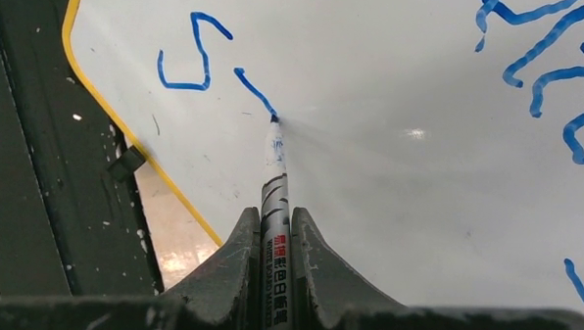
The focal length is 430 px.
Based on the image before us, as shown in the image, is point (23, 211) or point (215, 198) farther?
point (23, 211)

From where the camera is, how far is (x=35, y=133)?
0.30m

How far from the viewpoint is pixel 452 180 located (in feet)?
0.53

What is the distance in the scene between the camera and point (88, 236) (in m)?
0.31

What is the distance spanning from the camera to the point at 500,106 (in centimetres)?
13.7

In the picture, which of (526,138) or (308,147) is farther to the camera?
(308,147)

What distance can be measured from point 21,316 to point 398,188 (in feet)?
0.52

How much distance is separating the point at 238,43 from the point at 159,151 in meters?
0.10

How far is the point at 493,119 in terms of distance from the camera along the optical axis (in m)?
0.14

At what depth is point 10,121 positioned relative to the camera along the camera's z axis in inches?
11.57

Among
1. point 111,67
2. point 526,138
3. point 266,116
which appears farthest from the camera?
point 111,67

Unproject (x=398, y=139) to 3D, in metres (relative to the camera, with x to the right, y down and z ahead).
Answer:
(0.041, -0.010, 0.165)

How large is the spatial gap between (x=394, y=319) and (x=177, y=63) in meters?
0.20

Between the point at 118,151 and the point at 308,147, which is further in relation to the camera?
the point at 118,151

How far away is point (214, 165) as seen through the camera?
0.776ft

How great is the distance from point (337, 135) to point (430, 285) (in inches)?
3.22

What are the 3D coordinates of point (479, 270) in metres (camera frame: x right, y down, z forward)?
(0.077, 0.044, 0.174)

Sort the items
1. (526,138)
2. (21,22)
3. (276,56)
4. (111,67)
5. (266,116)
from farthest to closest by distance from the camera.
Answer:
1. (21,22)
2. (111,67)
3. (266,116)
4. (276,56)
5. (526,138)

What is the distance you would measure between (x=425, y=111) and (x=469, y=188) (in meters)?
0.03

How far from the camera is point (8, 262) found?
30.8cm

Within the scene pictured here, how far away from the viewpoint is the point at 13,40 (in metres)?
0.29

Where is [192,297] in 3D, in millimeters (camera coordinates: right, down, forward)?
(-17, 23, 73)

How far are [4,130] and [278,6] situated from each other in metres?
0.24
